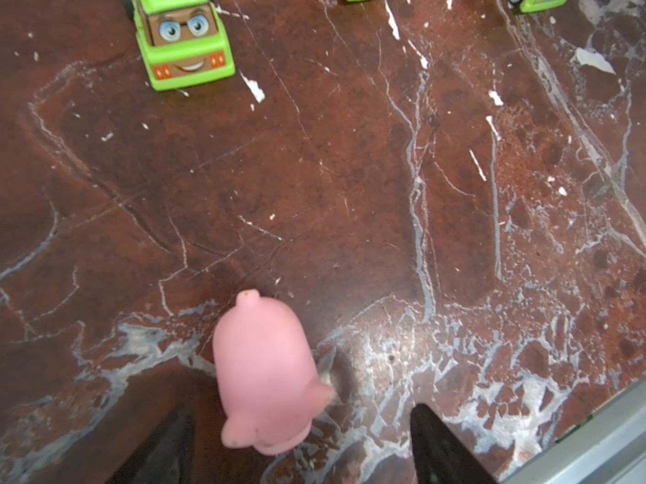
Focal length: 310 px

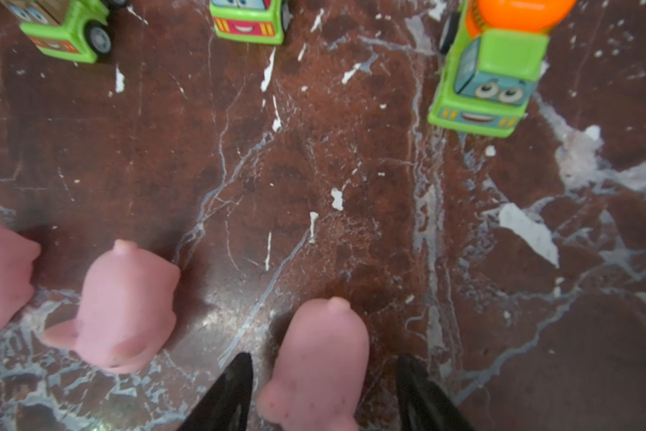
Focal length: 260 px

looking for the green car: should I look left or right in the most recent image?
right

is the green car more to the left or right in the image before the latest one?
left

